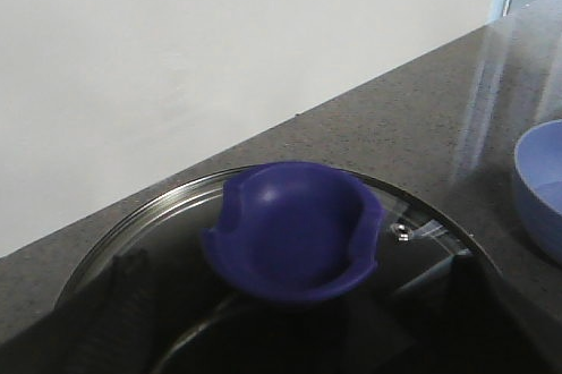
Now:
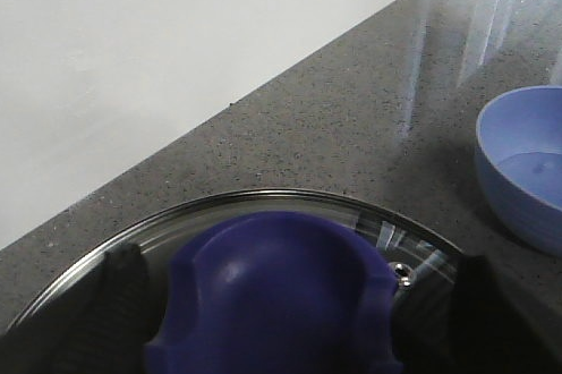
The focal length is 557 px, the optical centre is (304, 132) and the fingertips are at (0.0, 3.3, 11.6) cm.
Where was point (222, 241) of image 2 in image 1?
[263, 177]
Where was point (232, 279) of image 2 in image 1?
[268, 202]
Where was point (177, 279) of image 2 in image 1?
[228, 196]
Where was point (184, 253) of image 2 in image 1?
[234, 180]
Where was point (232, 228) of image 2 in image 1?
[271, 169]
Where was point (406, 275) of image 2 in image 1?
[405, 233]
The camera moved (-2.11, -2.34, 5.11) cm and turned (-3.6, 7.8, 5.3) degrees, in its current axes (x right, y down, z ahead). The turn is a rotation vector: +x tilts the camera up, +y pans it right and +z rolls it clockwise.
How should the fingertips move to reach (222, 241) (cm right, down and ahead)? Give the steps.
Match in image 1: (263, 177)
Lens distortion: small
Without the rotation = (263, 177) rotated by (3.6, -7.8, -5.3) degrees = (189, 150)
Disparity in y = 150 - 241 = -91 px
Pixels from centre = 150 - 132 = 18 px
Depth = (focal length * move down - pixels from centre * move ahead) / disparity = (557 * (-2.34) - 18 * 5.11) / (-91) = (-1303.38 - 91.98) / (-91) = -1395.36 / (-91) = 15.3 cm
Right of the camera = (x - centre x) * depth / focal length = (222 - 304) * 15.3 / 557 = -2.3 cm
Down from the camera = (y - centre y) * depth / focal length = (241 - 132) * 15.3 / 557 = 3.0 cm
From the fingertips = (right, down, depth) - fingertips = (-2.3, 3.0, 15.3) - (0.0, 3.3, 11.6) = (-2.3, -0.3, 3.7) cm
Between the fingers? no
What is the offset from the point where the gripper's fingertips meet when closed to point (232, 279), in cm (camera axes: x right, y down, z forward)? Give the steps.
Match in image 1: (268, 202)
Lens distortion: small
Without the rotation = (268, 202) rotated by (3.6, -7.8, -5.3) degrees = (196, 174)
Disparity in y = 174 - 279 = -105 px
Pixels from centre = 174 - 132 = 42 px
Depth = (focal length * move down - pixels from centre * move ahead) / disparity = (557 * (-2.34) - 42 * 5.11) / (-105) = (-1303.38 - 214.62) / (-105) = -1518 / (-105) = 14.5 cm
Right of the camera = (x - centre x) * depth / focal length = (232 - 304) * 14.5 / 557 = -1.9 cm
Down from the camera = (y - centre y) * depth / focal length = (279 - 132) * 14.5 / 557 = 3.8 cm
From the fingertips = (right, down, depth) - fingertips = (-1.9, 3.8, 14.5) - (0.0, 3.3, 11.6) = (-1.9, 0.5, 2.9) cm
Between the fingers? no
